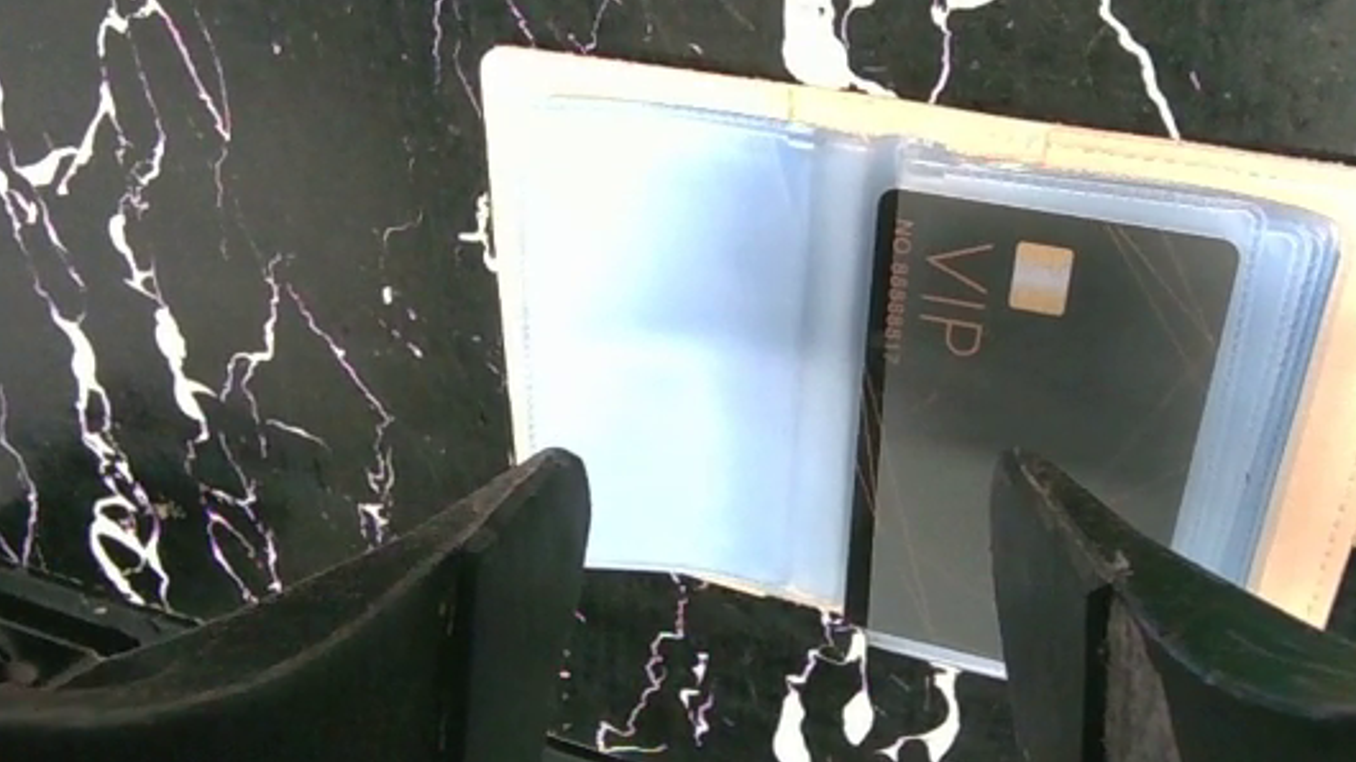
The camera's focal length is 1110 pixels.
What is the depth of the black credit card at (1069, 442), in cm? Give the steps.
True size ≈ 5.5 cm
Edge pixels: (864, 411), (1193, 462)
Size in pixels = √((1193 − 864)² + (462 − 411)²) = 333 px
Depth = focal length × true size / size in pixels = 1110 × 5.5 / 333 = 18.3 cm
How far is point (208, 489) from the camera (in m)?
0.280
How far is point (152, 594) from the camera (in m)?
0.308
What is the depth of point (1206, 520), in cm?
18.3
